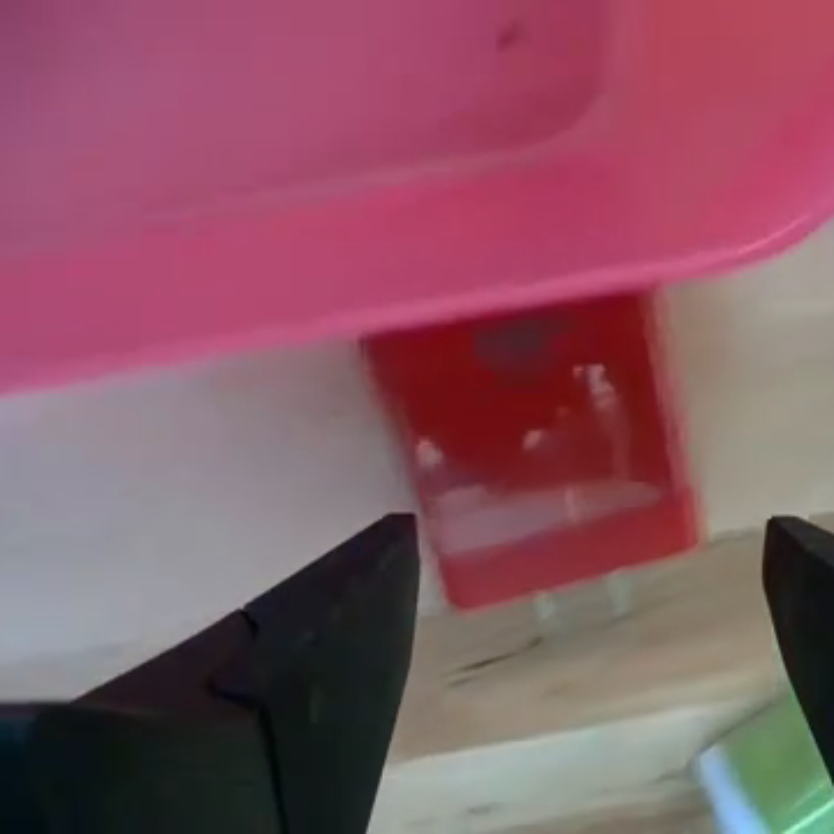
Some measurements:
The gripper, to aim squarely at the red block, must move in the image up.
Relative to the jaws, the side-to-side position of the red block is 0.7 cm to the left.
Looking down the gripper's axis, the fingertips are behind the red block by 1.1 cm.
